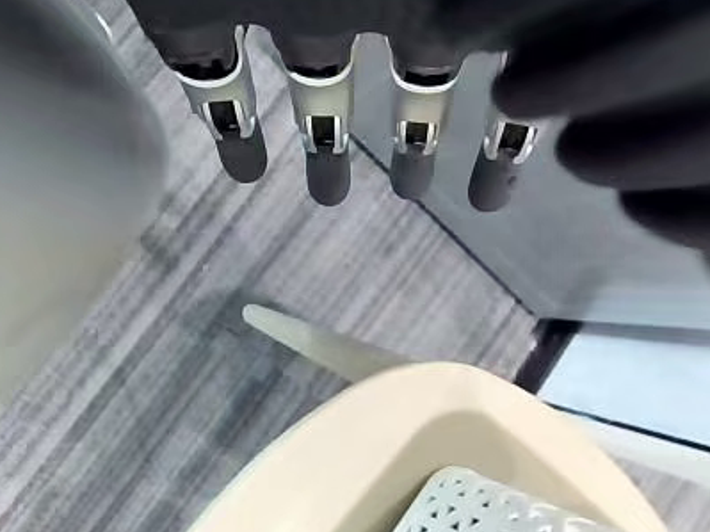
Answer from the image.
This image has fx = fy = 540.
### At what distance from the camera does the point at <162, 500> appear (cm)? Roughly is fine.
Maybe 70 centimetres.

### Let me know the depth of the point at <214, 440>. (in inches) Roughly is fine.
Around 29 inches.

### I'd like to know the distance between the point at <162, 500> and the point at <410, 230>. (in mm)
Around 514 millimetres, point to point.

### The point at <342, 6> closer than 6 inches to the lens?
yes

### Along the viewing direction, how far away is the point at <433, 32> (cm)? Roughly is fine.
Roughly 7 centimetres.

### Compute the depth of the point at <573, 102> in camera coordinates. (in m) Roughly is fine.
I'd say 0.06 metres.

